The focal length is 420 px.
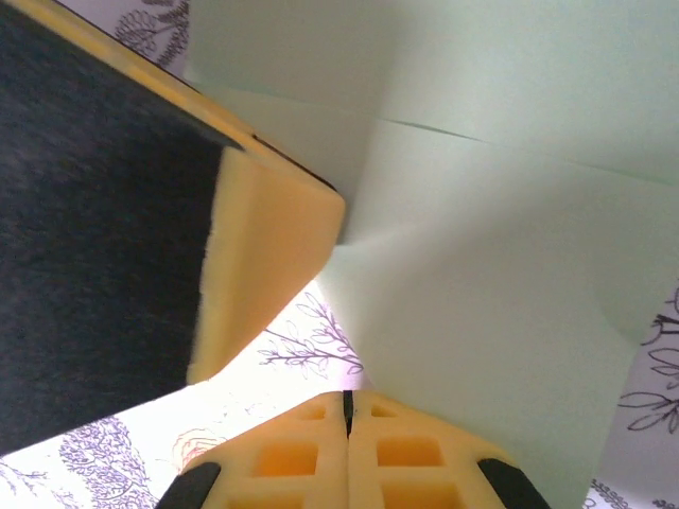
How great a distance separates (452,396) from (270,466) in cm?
3.9

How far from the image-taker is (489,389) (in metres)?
0.081

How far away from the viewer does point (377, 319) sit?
90 millimetres

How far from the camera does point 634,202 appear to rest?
65 millimetres

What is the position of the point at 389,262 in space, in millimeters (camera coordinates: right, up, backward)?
(10, -2, -85)

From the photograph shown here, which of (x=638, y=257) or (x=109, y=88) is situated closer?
(x=109, y=88)

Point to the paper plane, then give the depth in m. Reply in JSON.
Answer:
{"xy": [499, 276], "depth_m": 0.077}

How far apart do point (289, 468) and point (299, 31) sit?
3.20 inches

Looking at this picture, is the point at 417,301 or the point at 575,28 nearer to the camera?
the point at 575,28

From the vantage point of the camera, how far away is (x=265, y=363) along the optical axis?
108 mm

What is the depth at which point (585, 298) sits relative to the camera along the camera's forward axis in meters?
0.072

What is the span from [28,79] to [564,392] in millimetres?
90

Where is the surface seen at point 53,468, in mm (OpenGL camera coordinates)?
(-127, -94, -180)

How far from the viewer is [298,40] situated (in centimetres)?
8.0

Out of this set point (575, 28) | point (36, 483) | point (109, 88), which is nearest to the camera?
point (109, 88)

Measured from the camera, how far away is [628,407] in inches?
2.91

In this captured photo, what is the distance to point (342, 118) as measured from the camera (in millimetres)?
81

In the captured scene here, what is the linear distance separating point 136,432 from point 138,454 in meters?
0.010
